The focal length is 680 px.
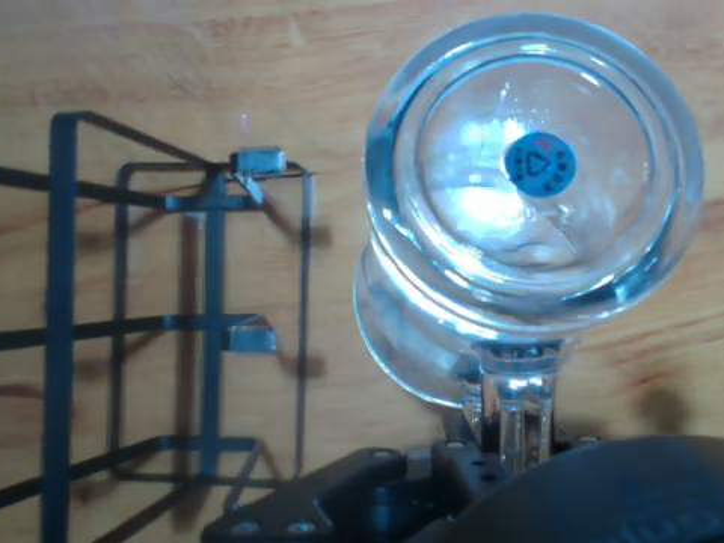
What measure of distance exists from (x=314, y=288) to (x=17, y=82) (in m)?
0.249

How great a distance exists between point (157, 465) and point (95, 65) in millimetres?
267

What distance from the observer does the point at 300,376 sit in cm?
43.4

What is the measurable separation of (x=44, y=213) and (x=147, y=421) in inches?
6.14

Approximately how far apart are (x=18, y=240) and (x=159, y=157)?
0.372 ft

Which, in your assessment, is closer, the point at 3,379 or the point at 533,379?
the point at 533,379

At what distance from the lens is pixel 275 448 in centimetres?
43.5

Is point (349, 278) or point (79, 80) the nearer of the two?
point (349, 278)

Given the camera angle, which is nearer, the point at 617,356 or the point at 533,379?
the point at 533,379

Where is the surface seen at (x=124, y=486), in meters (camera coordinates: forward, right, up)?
(0.450, -0.154, -0.140)

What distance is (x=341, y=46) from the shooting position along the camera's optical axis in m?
0.434

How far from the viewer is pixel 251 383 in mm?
439

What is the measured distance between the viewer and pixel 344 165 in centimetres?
43.2

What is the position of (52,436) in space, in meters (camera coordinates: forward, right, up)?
(0.280, -0.125, -0.067)

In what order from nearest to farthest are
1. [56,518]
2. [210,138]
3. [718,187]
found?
1. [56,518]
2. [718,187]
3. [210,138]

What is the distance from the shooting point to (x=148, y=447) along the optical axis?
1.457 feet

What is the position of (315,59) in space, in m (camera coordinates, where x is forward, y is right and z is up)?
(0.437, -0.029, 0.135)

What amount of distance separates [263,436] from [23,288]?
19.2cm

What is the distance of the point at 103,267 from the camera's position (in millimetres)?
459

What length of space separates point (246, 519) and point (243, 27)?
39.5 cm

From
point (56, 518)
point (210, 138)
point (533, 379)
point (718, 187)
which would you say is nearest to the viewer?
point (533, 379)

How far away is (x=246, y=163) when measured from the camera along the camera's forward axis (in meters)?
0.294

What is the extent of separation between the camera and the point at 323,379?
0.432m
